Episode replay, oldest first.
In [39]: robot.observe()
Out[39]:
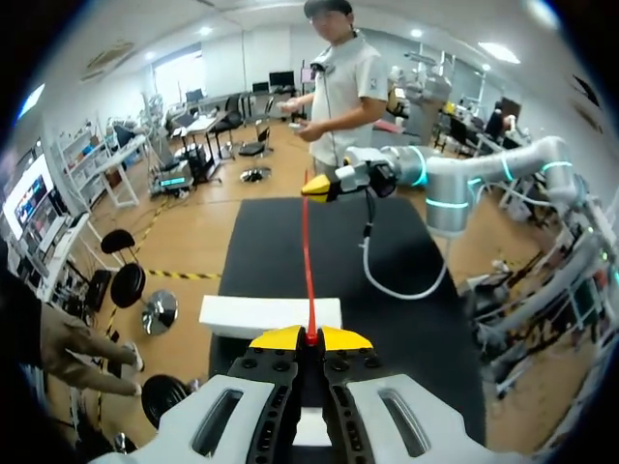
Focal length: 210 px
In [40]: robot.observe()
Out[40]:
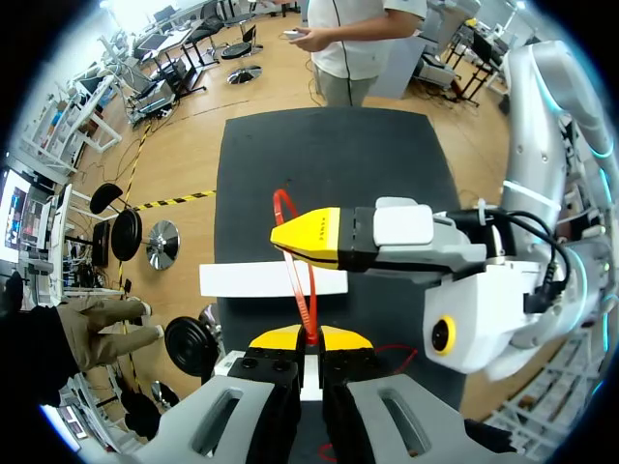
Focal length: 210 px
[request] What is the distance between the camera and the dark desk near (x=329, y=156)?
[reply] Approx. 512 mm.
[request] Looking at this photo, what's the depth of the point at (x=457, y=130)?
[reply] Approx. 1469 mm.
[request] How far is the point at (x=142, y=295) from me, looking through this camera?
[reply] Approx. 1188 mm.
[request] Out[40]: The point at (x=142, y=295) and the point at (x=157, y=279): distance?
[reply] Approx. 246 mm.
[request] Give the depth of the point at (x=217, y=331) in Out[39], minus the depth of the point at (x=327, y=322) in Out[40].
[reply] -68 mm.
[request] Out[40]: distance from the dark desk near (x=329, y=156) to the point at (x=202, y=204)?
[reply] Approx. 1152 mm.
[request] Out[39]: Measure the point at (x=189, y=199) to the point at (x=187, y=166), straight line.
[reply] Approx. 433 mm.
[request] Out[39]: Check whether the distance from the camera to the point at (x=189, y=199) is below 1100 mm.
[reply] Nope.
